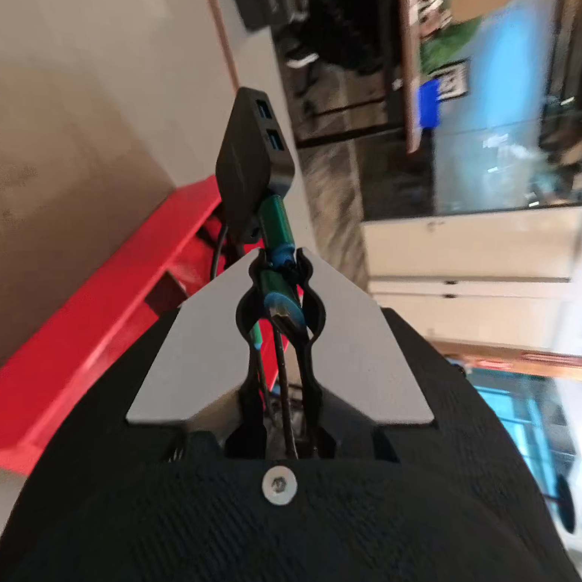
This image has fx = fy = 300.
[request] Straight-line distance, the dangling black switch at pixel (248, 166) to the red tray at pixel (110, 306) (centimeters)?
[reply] Approx. 13.6 cm
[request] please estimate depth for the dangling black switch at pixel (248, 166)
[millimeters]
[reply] Approx. 140 mm
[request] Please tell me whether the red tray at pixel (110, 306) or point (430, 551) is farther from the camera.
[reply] The red tray at pixel (110, 306)
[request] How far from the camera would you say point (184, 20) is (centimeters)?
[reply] Approx. 34.4 cm
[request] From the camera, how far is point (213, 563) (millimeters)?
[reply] Approx. 44 mm
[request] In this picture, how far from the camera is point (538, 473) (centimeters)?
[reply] Approx. 435.0 cm
